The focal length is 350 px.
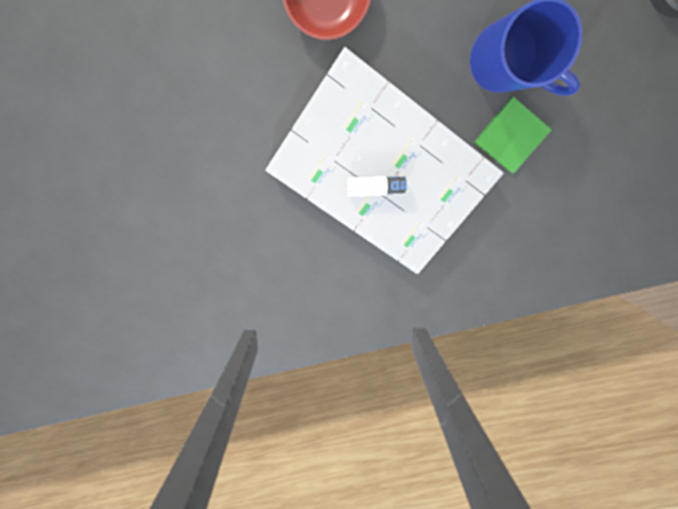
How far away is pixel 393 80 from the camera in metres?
0.42

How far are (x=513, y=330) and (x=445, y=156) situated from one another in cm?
62.3

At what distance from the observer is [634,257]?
0.52 meters

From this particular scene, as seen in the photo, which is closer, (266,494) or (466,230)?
(466,230)

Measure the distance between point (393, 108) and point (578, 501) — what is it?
0.60 metres

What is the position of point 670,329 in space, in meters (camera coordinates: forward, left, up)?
(0.779, -0.686, -0.152)

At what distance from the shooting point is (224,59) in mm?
404

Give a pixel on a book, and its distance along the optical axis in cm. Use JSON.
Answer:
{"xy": [379, 146], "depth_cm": 42.0}

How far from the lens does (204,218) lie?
1.553ft

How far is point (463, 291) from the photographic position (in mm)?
531

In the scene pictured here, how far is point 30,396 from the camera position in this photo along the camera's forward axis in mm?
566

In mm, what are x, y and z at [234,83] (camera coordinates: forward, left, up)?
(414, 128, 209)

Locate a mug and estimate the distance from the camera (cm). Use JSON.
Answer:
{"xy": [530, 48], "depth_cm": 41.4}

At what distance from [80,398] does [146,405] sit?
447 mm

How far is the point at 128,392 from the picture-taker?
1.874 feet

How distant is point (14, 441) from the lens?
965 mm

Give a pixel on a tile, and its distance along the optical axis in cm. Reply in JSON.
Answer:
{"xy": [513, 135], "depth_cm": 44.7}

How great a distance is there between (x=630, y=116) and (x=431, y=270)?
30.9 centimetres

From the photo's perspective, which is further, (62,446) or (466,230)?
(62,446)

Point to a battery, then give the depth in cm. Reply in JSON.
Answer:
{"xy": [377, 186], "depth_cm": 41.7}
